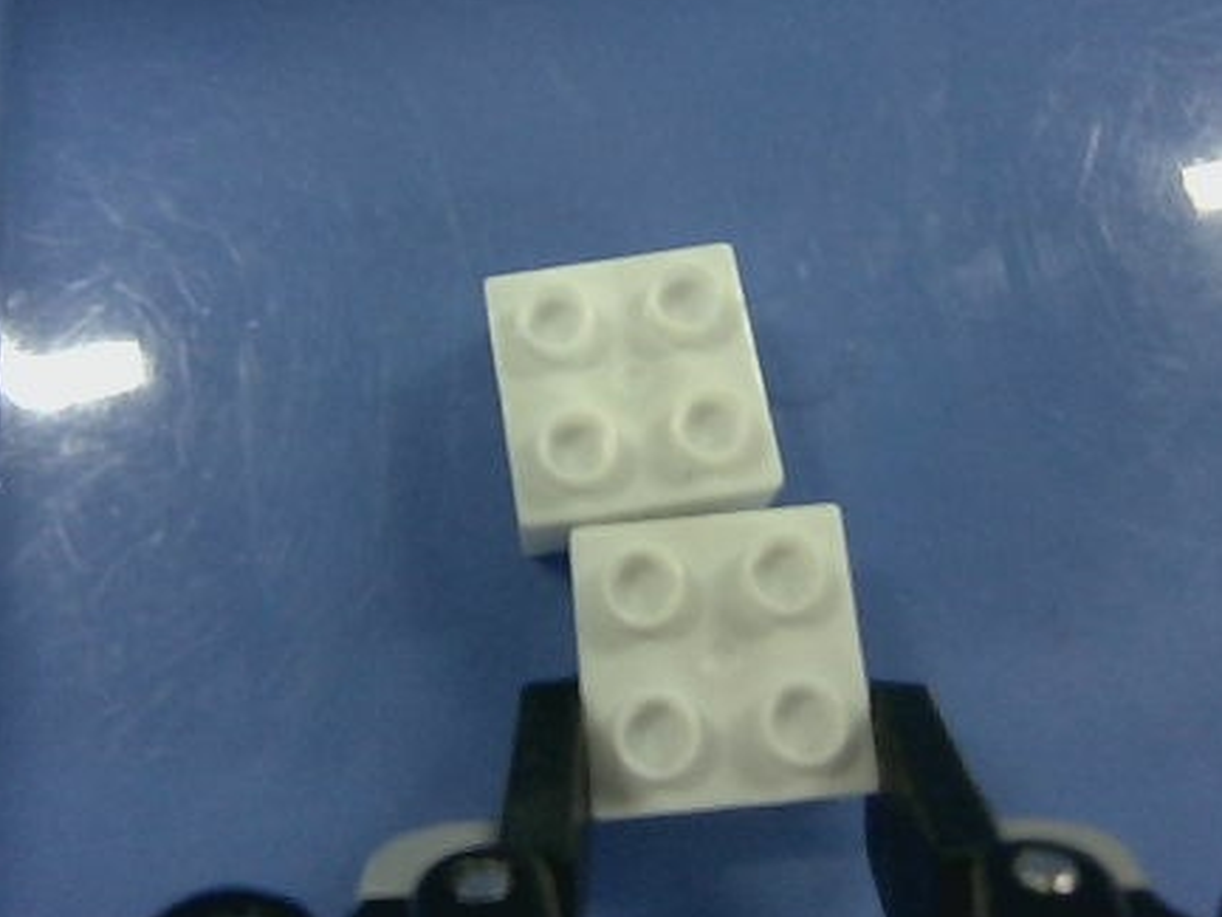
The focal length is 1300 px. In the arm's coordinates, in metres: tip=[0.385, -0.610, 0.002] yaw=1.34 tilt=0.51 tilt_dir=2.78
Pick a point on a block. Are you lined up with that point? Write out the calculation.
Block: at (721, 644)
Spot straight below the gripper: (729, 775)
Offset right in the picture ≈ -0.003 m
Offset up in the picture ≈ 0.013 m
Picture right, in the arm's axes = (cos(yaw), sin(yaw)) = (cos(1.34), sin(1.34)) = (0.229, 0.973)
Picture up, in the arm's axes = (-sin(yaw), cos(yaw)) = (-0.973, 0.229)
Move = offset right × picture right + offset up × picture up = -0.003 × (0.229, 0.973) + 0.013 × (-0.973, 0.229) = (-0.013, 0.000) m
Goal = tip + move = (0.385, -0.610) + (-0.013, 0.000) = (0.372, -0.610) m
Distance to move = √((-0.013)² + 0.000²) = 0.013 m
Lined up (within 0.02 m)? 0.013 < 0.02, so yes
